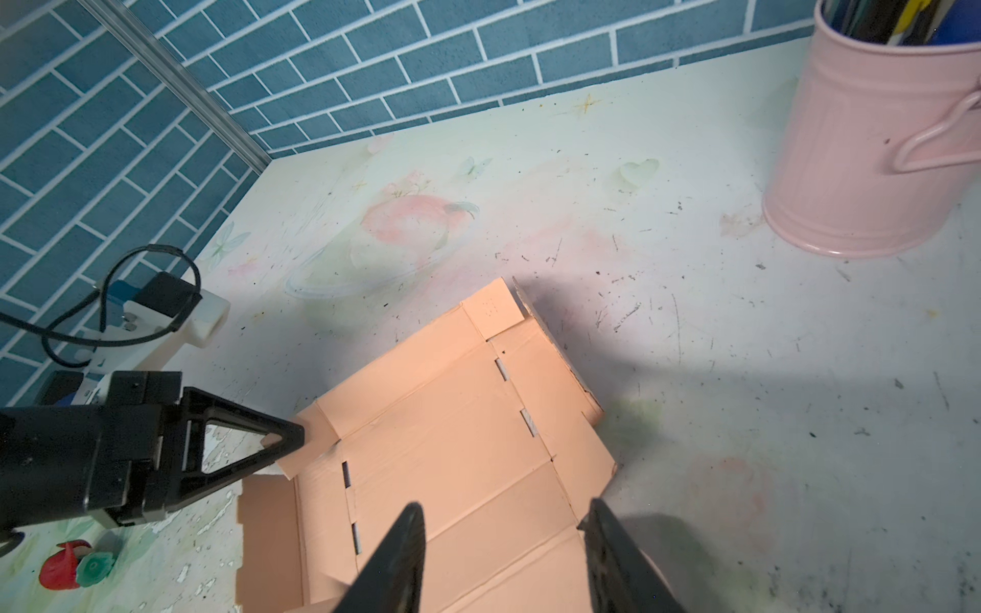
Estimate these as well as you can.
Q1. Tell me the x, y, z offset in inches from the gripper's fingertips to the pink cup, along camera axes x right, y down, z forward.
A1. (7.4, -5.0, 3.0)

